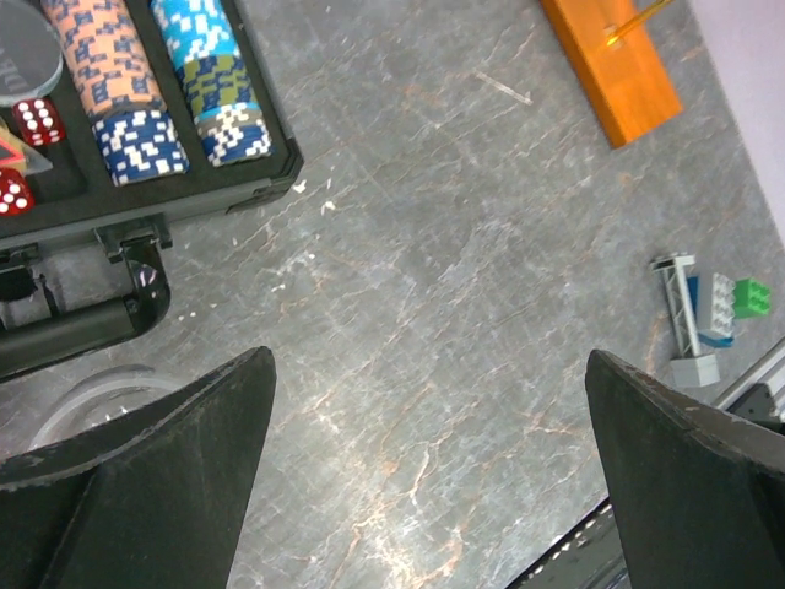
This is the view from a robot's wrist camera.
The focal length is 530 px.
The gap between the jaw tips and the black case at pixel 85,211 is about 22.9 cm.
